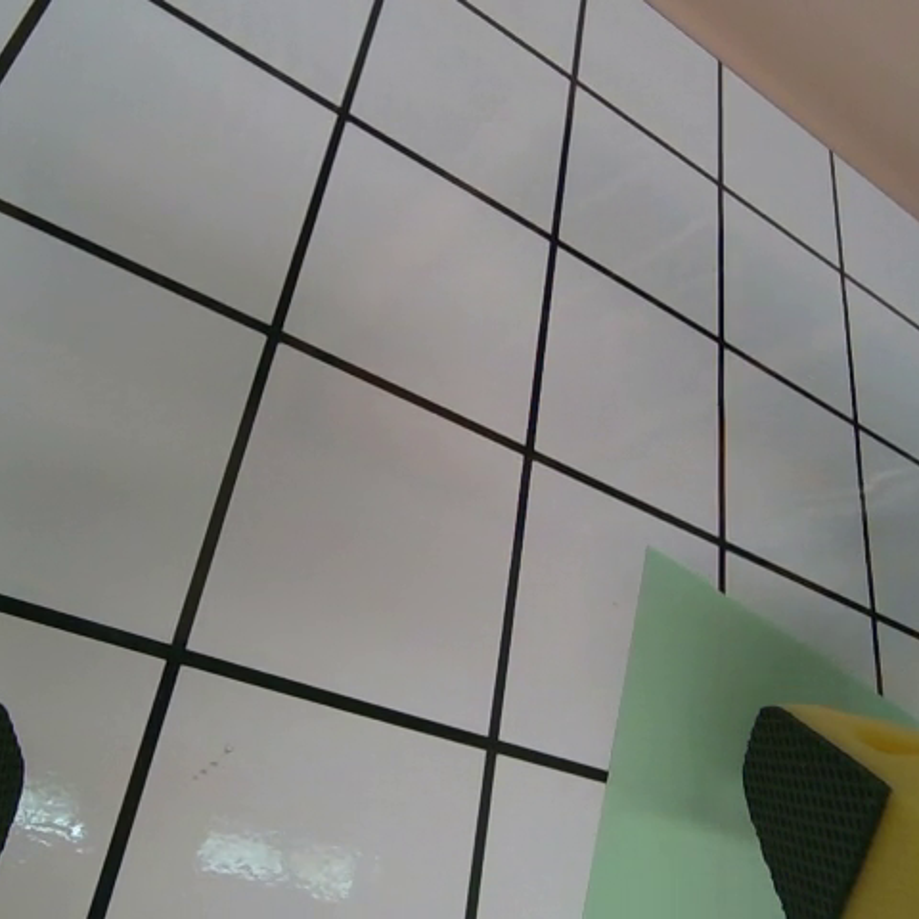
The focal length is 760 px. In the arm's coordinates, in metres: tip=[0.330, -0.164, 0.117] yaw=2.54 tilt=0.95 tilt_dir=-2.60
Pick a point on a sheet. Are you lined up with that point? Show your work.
Sheet: at (682, 749)
Spot straight below the gripper: (154, 746)
Gap right in the image ≈ 0.182 m
Gap up in the image ≈ 0.000 m
Image right, in the arm's axes = (cos(yaw), sin(yaw)) = (cos(2.54), sin(2.54)) = (-0.824, 0.566)
Image up, in the arm's axes = (-sin(yaw), cos(yaw)) = (-0.566, -0.824)
Move = gap right × image right + gap up × image up = 0.182 × (-0.824, 0.566) + 0.000 × (-0.566, -0.824) = (-0.150, 0.103) m
Target = tip + move = (0.330, -0.164) + (-0.150, 0.103) = (0.180, -0.061) m
Distance to move = √((-0.150)² + 0.103²) = 0.182 m
Lined up (within 0.02 m)? 0.182 ≥ 0.02, so no
